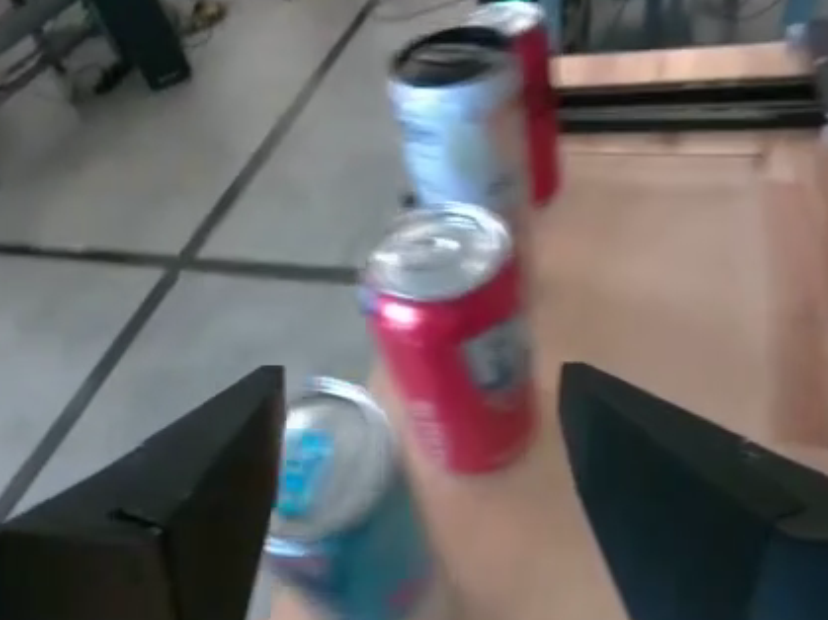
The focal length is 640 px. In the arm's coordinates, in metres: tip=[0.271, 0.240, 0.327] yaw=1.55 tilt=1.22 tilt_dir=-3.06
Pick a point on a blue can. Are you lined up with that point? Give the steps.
Blue can: at (348, 496)
Where the gripper would land if lowered vertically: below the picture
Offset right in the picture ~ -0.032 m
Offset up in the picture ~ 0.018 m
Picture right, in the arm's axes = (cos(yaw), sin(yaw)) = (cos(1.55), sin(1.55)) = (0.021, 1.000)
Picture up, in the arm's axes = (-sin(yaw), cos(yaw)) = (-1.000, 0.021)
Move = offset right * picture right + offset up * picture up = -0.032 * (0.021, 1.000) + 0.018 * (-1.000, 0.021) = (-0.019, -0.032) m
Target = tip + move = (0.271, 0.240) + (-0.019, -0.032) = (0.252, 0.208) m
Distance to move = sqrt((-0.019)**2 + (-0.032)**2) = 0.037 m
Lined up (within 0.02 m)? 0.037 >= 0.02, so no
